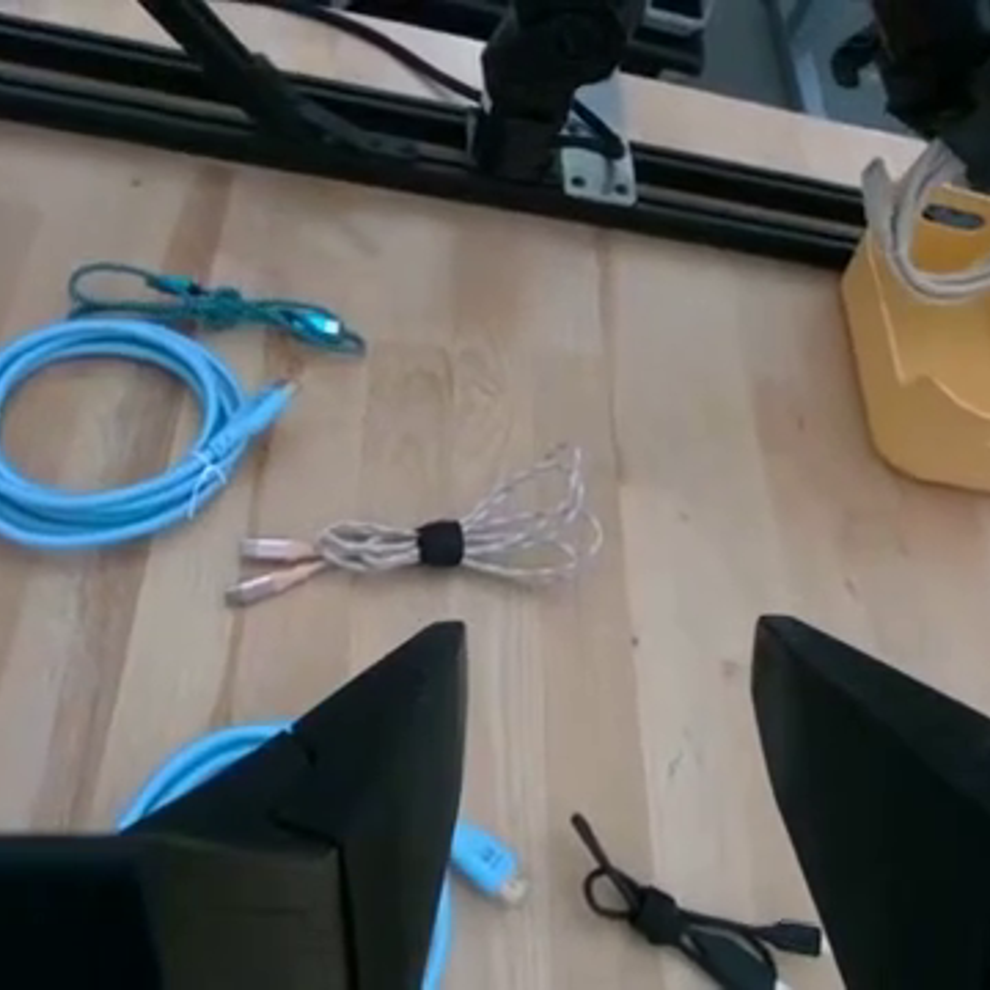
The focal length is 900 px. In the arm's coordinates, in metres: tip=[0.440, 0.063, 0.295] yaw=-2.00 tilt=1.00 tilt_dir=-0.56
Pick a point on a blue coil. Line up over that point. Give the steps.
Blue coil: at (78, 427)
Spot straight below the gripper: (394, 985)
Gap right in the image ~ -0.176 m
Gap up in the image ~ 0.233 m
Image right, in the arm's axes = (cos(yaw), sin(yaw)) = (cos(-2.00), sin(-2.00)) = (-0.416, -0.909)
Image up, in the arm's axes = (-sin(yaw), cos(yaw)) = (0.909, -0.416)
Move = gap right * image right + gap up * image up = -0.176 * (-0.416, -0.909) + 0.233 * (0.909, -0.416) = (0.285, 0.063) m
New position = tip + move = (0.440, 0.063) + (0.285, 0.063) = (0.725, 0.126) m
Length of the move = sqrt(0.285**2 + 0.063**2) = 0.292 m
Lined up before moving (within 0.02 m)? 0.292 >= 0.02, so no
